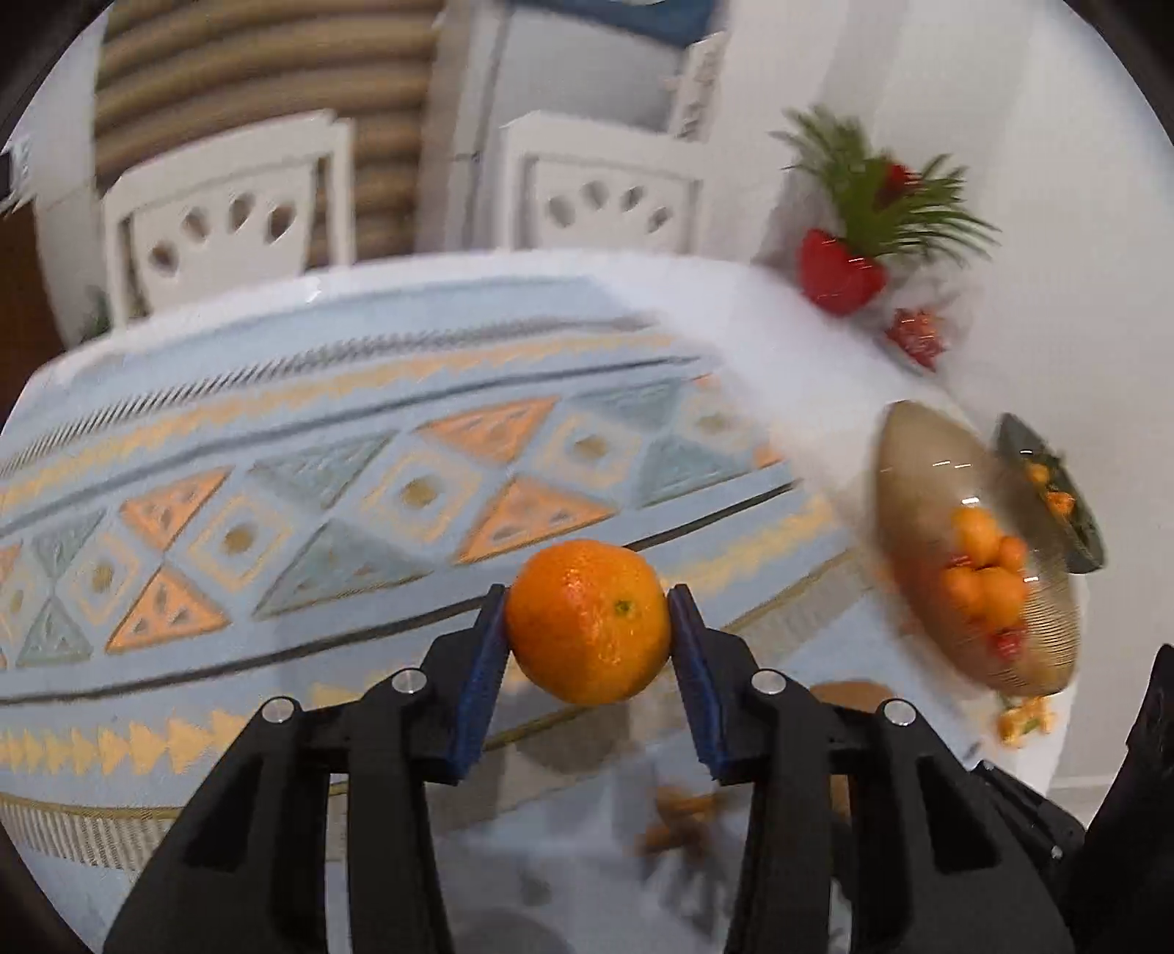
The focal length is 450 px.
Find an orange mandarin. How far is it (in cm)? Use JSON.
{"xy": [588, 621], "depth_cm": 9.6}
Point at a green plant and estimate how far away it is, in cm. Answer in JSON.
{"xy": [862, 202], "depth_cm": 47.6}
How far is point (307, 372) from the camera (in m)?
0.26
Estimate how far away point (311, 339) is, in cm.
28.8
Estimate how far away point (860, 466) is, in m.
0.35
